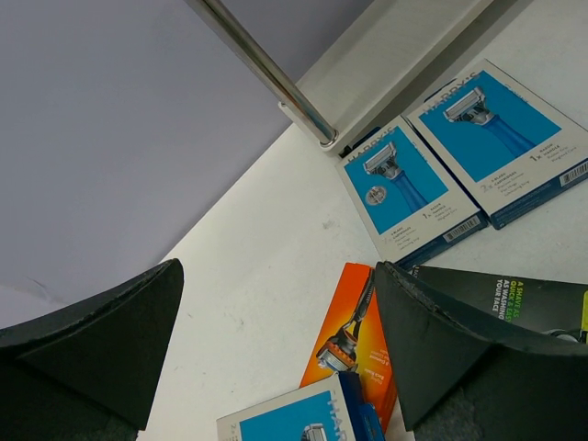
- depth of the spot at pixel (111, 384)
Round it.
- 9 cm
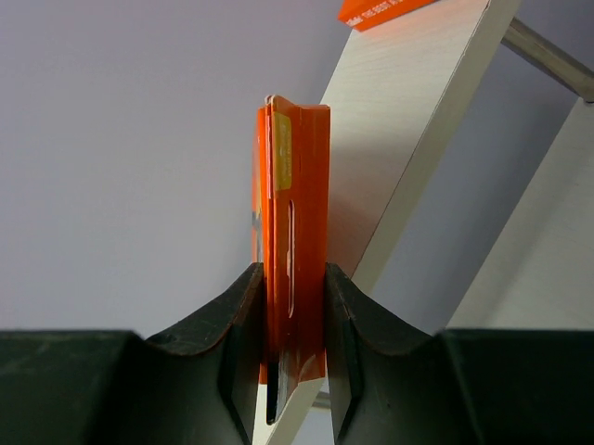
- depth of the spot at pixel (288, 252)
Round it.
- 12 cm
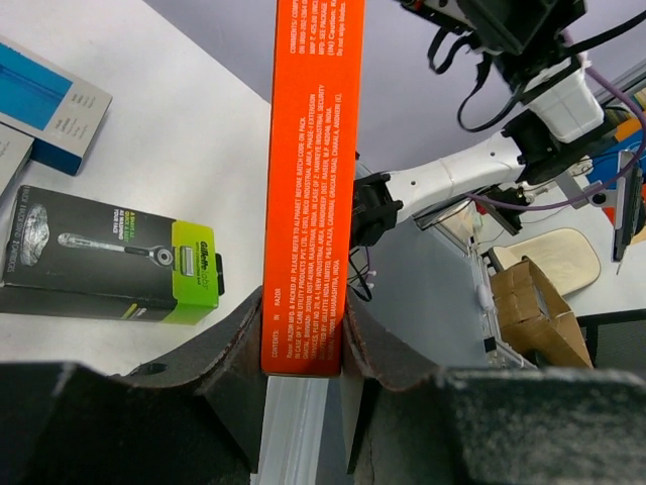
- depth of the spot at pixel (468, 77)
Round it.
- 73 cm
